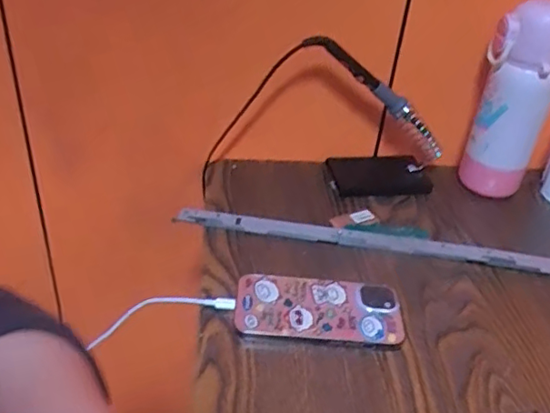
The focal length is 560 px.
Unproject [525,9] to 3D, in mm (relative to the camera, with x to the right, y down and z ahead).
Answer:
(237, -186, 539)

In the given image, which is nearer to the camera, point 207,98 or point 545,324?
point 545,324

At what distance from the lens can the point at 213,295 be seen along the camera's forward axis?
0.516m

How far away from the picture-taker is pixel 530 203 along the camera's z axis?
2.203 feet

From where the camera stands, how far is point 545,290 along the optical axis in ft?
1.768

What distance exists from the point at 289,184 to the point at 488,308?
26.1 centimetres

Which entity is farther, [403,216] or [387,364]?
[403,216]

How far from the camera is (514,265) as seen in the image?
559 millimetres

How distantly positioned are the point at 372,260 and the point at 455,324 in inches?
4.04

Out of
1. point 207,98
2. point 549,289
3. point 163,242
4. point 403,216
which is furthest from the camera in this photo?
point 163,242

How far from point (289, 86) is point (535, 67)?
9.71 inches

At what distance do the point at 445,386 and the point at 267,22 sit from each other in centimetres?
44.4

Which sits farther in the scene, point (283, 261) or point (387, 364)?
point (283, 261)

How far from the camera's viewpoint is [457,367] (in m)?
0.466

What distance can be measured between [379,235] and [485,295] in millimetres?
117

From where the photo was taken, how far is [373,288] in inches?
20.52

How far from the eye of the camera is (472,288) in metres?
0.539

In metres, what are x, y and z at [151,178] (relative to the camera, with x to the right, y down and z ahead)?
(-0.205, -0.046, 0.925)

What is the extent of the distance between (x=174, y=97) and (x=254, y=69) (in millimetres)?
114

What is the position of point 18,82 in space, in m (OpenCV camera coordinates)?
(-0.321, -0.156, 0.696)

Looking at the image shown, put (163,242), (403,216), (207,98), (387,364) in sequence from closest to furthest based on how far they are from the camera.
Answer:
(387,364), (403,216), (207,98), (163,242)

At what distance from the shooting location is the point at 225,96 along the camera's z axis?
795mm

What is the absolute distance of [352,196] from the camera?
0.638 m
